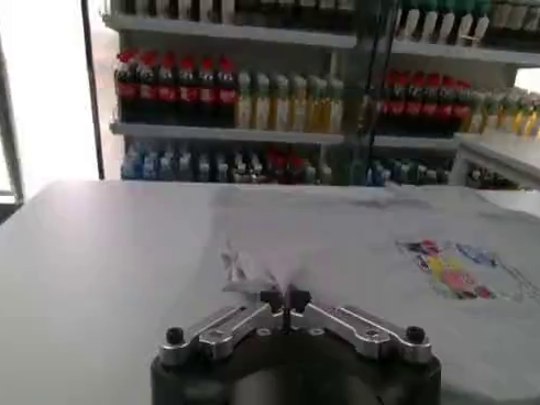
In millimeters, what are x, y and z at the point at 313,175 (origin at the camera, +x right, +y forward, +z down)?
(182, 1516, -111)

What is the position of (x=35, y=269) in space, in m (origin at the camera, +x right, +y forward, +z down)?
(-0.265, 0.400, 0.075)

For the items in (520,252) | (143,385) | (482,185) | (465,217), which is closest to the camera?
(143,385)

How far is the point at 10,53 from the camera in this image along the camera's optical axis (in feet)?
5.632

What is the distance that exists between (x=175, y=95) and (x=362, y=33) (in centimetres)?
71.6

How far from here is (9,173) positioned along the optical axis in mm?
1882

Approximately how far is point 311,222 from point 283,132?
89.7 cm

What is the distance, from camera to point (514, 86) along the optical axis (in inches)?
74.19

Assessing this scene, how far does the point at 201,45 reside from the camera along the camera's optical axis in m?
1.557

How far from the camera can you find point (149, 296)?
0.377 metres

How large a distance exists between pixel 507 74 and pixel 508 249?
1747 mm

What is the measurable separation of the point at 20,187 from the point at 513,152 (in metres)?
2.265

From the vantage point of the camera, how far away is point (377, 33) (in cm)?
123.3

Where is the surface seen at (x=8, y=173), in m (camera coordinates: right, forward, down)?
(-1.392, 1.886, -0.155)

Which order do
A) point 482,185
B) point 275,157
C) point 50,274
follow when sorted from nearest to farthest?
point 50,274, point 275,157, point 482,185

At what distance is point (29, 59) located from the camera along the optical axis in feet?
5.696

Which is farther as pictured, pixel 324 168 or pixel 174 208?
pixel 324 168

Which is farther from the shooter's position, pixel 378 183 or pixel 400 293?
pixel 378 183

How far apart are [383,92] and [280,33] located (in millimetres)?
459

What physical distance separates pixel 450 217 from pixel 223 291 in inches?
17.16

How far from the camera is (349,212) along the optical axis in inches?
24.16

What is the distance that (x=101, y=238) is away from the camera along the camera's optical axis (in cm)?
47.4

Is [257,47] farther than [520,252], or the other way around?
[257,47]
